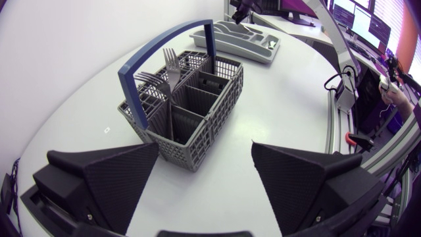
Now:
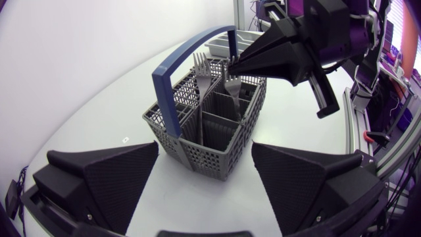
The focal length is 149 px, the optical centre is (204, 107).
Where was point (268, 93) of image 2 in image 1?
[245, 87]
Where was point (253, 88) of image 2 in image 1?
[226, 82]
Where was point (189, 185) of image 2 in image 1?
[162, 175]
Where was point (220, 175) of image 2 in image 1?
[188, 166]
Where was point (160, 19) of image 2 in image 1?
[147, 9]
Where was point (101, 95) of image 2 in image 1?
[87, 86]
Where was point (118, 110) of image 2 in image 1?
[101, 101]
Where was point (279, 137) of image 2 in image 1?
[253, 132]
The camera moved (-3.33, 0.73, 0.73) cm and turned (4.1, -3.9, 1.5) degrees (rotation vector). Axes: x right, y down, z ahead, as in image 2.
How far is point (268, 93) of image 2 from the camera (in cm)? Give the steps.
Match in image 1: (245, 87)
Lens distortion: too large to triangulate
Depth ≈ 41.4 cm
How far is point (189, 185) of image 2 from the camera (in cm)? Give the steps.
Match in image 1: (162, 175)
Lens distortion: too large to triangulate
Depth ≈ 24.9 cm
